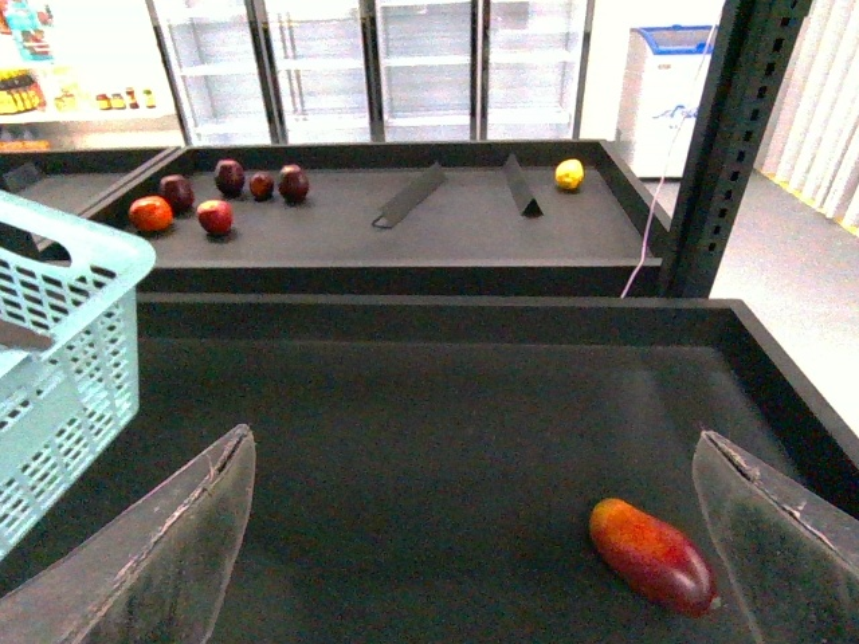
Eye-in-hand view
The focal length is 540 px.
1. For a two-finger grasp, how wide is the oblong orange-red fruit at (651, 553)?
67 millimetres
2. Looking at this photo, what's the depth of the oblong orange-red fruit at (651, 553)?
468 millimetres
